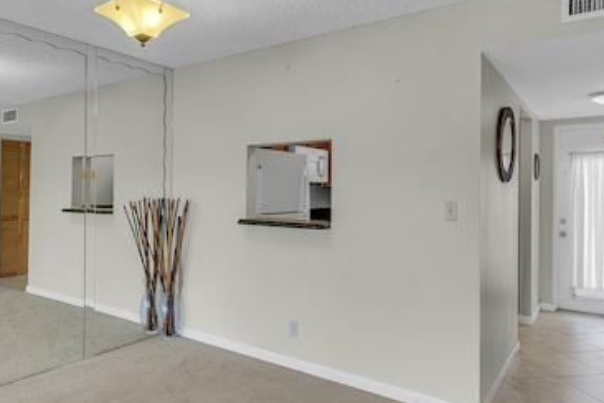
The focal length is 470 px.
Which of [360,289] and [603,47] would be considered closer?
[603,47]

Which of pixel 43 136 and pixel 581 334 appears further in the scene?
pixel 581 334

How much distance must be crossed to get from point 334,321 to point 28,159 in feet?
7.84

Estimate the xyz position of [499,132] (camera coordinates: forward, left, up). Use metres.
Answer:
(3.09, -1.25, 0.44)

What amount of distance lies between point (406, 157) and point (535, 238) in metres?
2.95

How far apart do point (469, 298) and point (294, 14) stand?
1.96 m

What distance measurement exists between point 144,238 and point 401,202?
7.15ft

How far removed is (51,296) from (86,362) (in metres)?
0.55

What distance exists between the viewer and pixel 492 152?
2984mm

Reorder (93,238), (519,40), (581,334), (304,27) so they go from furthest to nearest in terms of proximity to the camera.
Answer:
1. (581,334)
2. (93,238)
3. (304,27)
4. (519,40)

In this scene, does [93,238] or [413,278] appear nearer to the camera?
[413,278]

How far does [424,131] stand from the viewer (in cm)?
284

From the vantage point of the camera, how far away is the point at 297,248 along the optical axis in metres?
3.34

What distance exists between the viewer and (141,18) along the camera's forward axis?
85.1 inches

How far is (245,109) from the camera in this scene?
3581 mm

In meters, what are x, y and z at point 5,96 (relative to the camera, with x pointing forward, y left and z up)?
(2.91, 1.94, 0.68)

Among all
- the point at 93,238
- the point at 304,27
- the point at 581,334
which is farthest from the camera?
the point at 581,334

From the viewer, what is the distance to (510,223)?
368 cm

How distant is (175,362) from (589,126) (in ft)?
15.5

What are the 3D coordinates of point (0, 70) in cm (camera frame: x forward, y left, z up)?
(289, 196, 85)

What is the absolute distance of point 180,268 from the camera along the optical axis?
3.95m

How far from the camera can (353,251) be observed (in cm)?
309

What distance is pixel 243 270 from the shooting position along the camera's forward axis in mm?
3609
